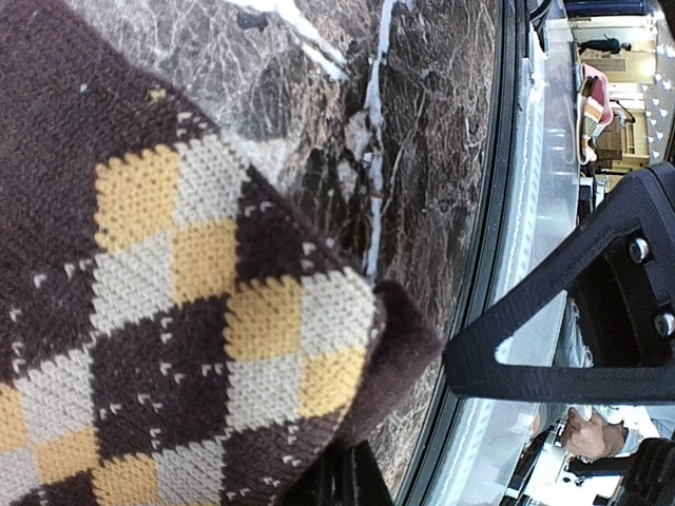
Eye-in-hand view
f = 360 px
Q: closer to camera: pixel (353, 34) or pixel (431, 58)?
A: Pixel (353, 34).
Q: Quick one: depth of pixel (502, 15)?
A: 19.5 centimetres.
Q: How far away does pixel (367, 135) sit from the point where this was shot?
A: 10.4 centimetres.
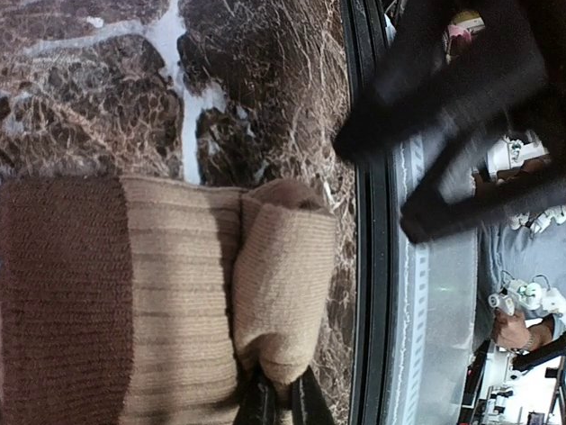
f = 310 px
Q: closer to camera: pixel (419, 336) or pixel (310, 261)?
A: Pixel (310, 261).
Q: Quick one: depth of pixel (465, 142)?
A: 8.4 centimetres.
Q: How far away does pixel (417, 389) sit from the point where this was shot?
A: 23.2 centimetres.
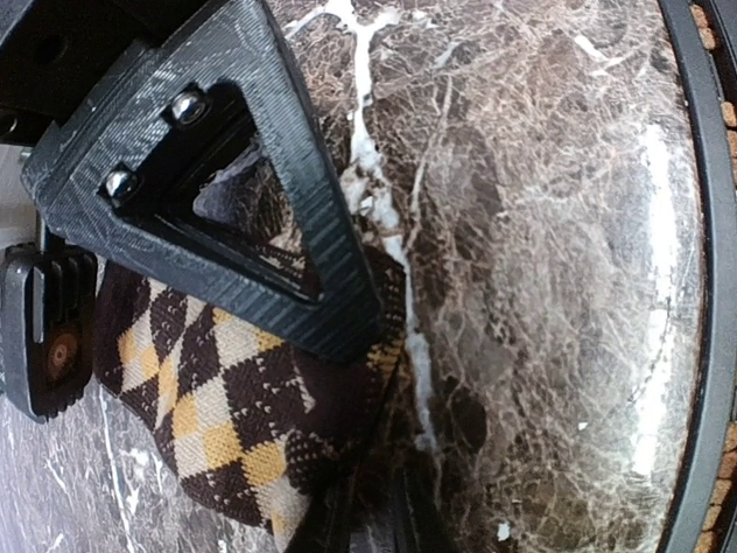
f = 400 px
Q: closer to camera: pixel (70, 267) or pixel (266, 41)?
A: Pixel (266, 41).
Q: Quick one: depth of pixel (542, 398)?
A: 8.6 centimetres.
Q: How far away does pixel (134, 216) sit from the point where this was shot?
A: 7.4 centimetres.
